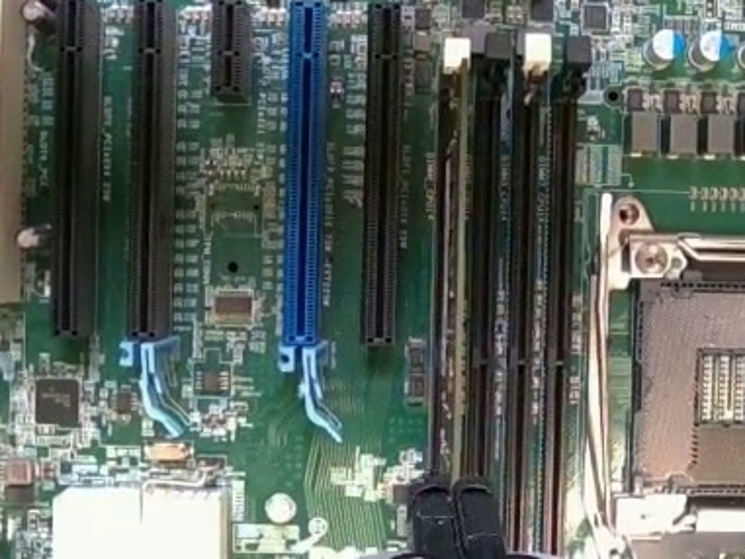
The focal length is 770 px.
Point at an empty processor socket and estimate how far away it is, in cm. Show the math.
Position in the image: (734, 382)
Edges: (725, 494), (729, 285)
Apparent size = √((729 − 725)² + (494 − 285)²) = 209 px
True size ≈ 5.7 cm
Depth = focal length × true size / apparent size = 770 × 5.7 / 209 = 21.0 cm
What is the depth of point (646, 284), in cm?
20.8
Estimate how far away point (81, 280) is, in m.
0.202
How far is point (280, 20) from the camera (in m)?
0.208
